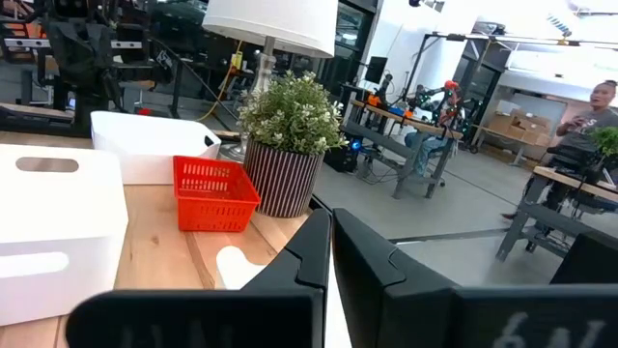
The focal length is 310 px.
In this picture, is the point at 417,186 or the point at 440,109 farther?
the point at 417,186

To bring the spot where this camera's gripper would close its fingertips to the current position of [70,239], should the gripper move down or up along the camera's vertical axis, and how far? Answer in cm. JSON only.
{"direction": "down", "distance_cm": 3.0}

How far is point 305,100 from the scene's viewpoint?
1.548ft

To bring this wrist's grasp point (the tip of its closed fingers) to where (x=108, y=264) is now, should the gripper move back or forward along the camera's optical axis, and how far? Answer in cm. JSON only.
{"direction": "forward", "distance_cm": 14.8}

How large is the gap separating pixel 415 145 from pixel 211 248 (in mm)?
3272

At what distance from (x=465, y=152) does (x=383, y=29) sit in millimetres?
2461

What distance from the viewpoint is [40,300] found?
9.65 inches

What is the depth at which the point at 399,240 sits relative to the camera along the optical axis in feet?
8.152

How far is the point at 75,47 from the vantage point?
0.455 metres

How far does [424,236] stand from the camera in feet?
8.640

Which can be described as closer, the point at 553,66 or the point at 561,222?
the point at 561,222

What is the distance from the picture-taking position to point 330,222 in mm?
94

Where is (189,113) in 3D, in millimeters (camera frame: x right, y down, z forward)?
(-1503, -773, 4035)

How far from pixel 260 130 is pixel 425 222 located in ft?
9.038

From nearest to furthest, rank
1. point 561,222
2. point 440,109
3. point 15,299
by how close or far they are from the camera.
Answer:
point 15,299
point 561,222
point 440,109

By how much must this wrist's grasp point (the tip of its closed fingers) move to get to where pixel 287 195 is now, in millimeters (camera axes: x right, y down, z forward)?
(-43, 16, 400)

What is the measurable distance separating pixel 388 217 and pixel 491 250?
929mm

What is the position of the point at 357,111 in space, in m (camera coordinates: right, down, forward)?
(0.675, -0.834, 4.229)

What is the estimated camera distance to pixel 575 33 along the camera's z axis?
13.674 ft

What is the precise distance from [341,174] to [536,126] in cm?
312.9

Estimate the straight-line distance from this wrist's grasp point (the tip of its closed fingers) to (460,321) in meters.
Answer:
0.074

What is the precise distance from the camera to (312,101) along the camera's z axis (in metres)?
0.476

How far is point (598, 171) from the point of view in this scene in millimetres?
2175

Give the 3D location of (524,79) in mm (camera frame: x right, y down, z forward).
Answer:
(3205, -1387, 4607)

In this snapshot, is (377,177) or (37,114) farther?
(377,177)

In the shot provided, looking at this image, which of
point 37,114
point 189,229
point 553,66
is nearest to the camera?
point 189,229

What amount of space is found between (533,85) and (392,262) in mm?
5703
